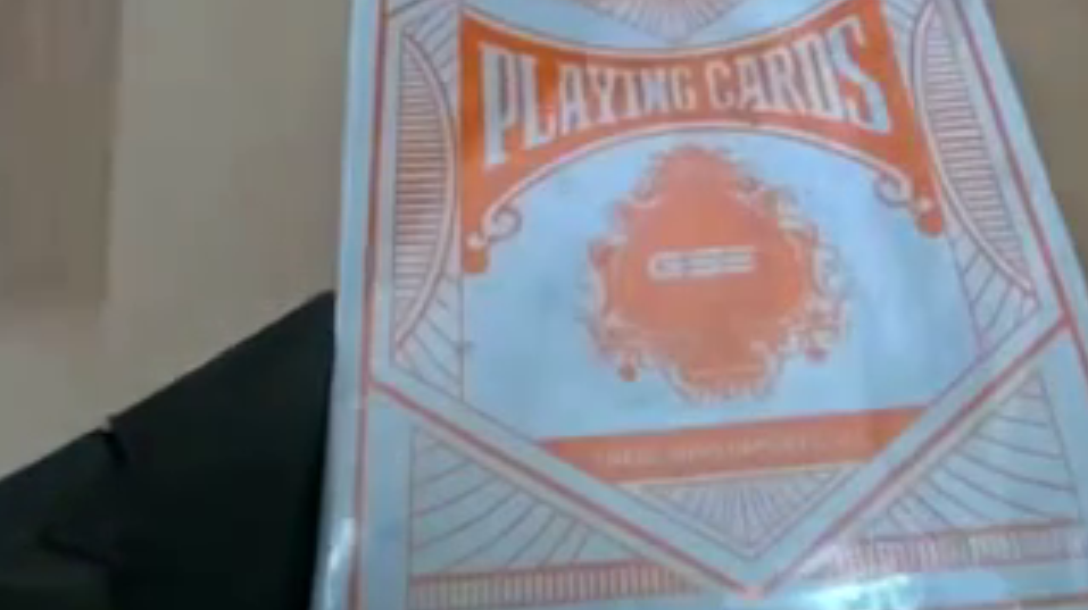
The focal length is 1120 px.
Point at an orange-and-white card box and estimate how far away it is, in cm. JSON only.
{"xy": [738, 458], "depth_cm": 8.2}
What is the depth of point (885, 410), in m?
0.084
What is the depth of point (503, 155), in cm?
9.9
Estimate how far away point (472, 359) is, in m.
0.087
